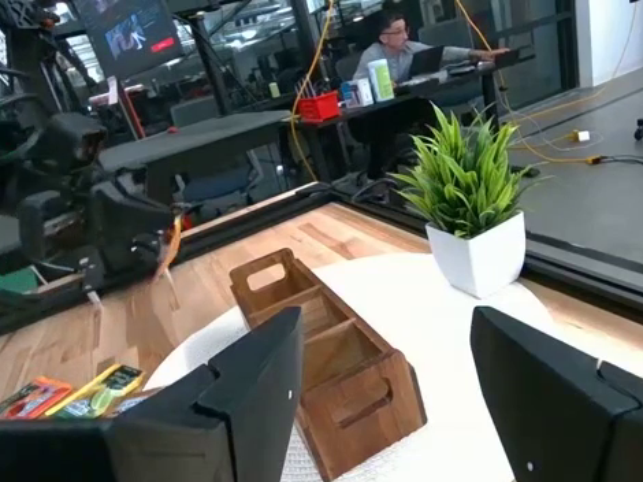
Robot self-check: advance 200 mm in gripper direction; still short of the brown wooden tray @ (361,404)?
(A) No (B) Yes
A

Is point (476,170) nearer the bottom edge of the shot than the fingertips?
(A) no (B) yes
A

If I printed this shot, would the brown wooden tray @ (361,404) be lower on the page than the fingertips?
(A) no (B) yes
B

